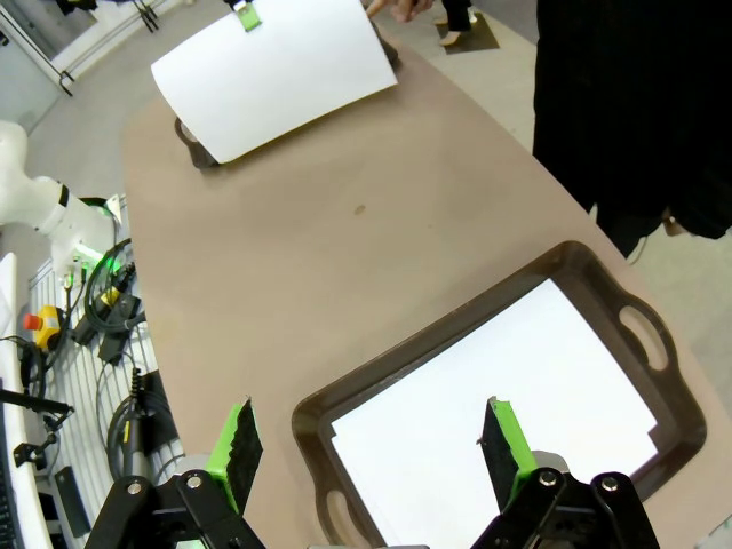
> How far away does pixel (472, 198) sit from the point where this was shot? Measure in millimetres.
Approx. 513 millimetres
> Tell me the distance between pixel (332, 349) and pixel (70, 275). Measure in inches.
Approx. 28 inches
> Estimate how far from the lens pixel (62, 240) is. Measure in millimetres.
Approx. 730 millimetres
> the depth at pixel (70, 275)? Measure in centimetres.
Approx. 78 centimetres
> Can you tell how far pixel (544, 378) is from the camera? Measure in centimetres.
Approx. 41 centimetres
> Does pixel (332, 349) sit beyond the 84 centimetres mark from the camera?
No
